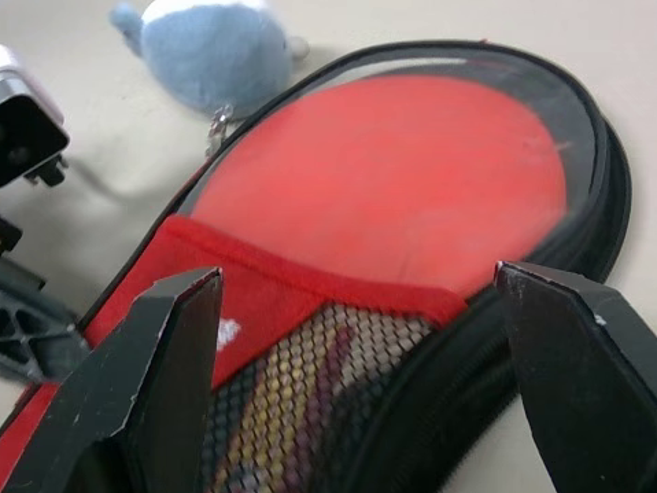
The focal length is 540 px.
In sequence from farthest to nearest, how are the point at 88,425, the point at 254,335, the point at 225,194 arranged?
the point at 225,194
the point at 254,335
the point at 88,425

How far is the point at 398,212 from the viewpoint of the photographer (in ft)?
0.67

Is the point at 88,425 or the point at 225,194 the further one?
the point at 225,194

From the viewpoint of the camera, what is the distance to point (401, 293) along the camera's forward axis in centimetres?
16.7

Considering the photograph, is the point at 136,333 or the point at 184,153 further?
the point at 184,153

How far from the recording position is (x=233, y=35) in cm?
27.0

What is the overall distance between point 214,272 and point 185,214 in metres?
0.14

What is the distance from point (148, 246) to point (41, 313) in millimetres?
70

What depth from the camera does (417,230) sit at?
197mm

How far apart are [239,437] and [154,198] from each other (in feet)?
0.50

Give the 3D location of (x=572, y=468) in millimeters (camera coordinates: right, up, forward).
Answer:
(34, -31, 78)

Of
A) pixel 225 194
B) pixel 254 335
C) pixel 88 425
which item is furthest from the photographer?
pixel 225 194

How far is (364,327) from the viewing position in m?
0.16

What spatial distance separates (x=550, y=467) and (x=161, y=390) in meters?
0.06

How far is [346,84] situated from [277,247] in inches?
4.33

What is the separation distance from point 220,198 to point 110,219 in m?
0.07

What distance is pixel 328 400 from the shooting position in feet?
0.50

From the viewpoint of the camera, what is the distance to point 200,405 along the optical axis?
0.09 metres

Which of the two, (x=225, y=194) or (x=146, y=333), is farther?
(x=225, y=194)

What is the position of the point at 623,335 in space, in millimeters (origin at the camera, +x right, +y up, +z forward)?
(38, -12, 73)

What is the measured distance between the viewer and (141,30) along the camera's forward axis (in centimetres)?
26.2

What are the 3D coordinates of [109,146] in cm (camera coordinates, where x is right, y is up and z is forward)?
(-13.0, 6.0, 31.2)

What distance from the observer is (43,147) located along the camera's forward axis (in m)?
0.21
